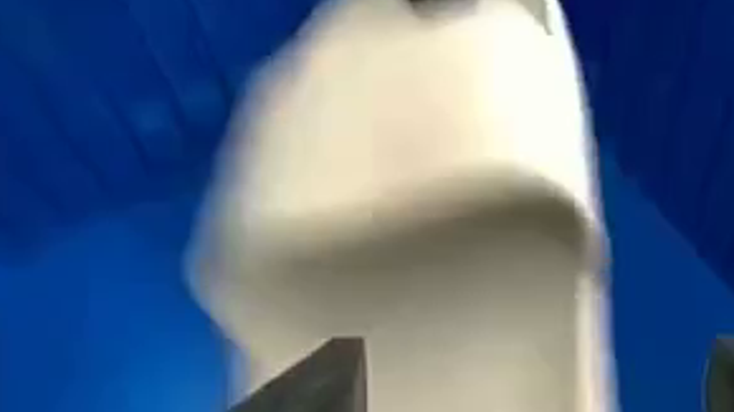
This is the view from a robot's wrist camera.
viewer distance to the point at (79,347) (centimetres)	52
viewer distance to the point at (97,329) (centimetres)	52
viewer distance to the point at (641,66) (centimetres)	46
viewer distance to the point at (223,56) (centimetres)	53
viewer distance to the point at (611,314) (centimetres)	47
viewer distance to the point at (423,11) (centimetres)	29
